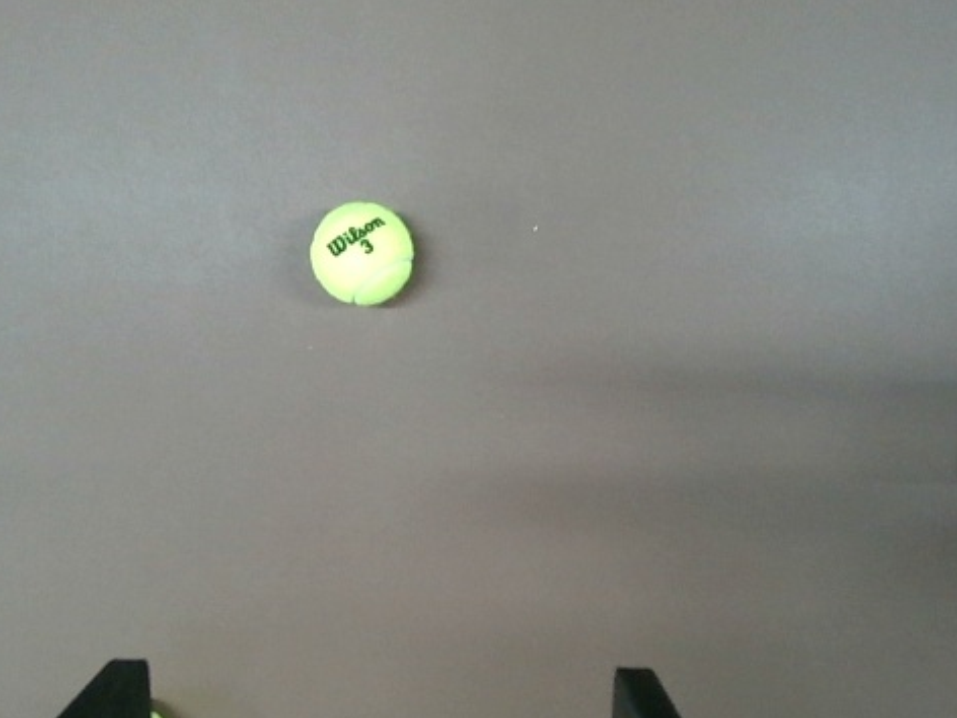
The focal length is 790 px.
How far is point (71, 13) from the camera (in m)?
0.542
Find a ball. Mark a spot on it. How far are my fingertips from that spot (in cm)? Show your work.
Where the fingertips would meet: at (382, 711), depth ~ 16.4 cm
Ball: at (361, 254), depth ~ 50.7 cm
Forward = object depth - fingertip depth = 50.7 - 16.4 = 34.3 cm
Right of the fingertips ~ -3.5 cm
Down from the fingertips ~ -16.5 cm
Distance = sqrt(forward**2 + right**2 + down**2) = sqrt(34.3**2 + (-3.5)**2 + (-16.5)**2) = 38.2 cm
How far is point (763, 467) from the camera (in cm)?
59.0
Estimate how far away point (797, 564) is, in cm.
60.3
